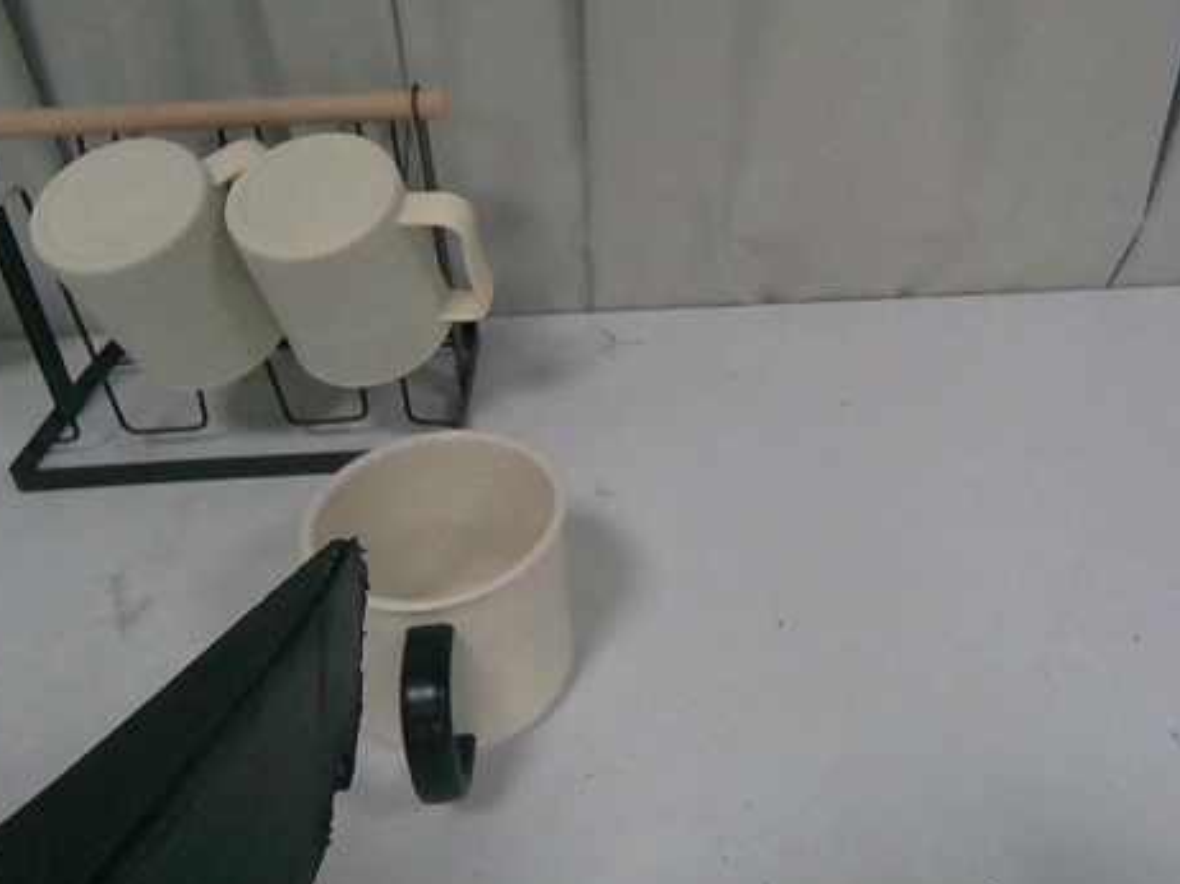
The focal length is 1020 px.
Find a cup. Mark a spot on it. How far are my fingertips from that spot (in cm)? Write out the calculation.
Where the fingertips would meet: pixel (737, 545), depth ≈ 10.0 cm
Cup: pixel (455, 514), depth ≈ 41.9 cm
Ahead = object depth - fingertip depth = 41.9 - 10.0 = 31.9 cm
Right of the fingertips ≈ -9.1 cm
Down from the fingertips ≈ 5.9 cm
Total distance = √(ahead² + right² + down²) = √(31.9² + (-9.1)² + 5.9²) = 33.7 cm
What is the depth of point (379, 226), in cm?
42.3
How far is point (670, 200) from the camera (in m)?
0.591
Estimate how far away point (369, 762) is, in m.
0.374
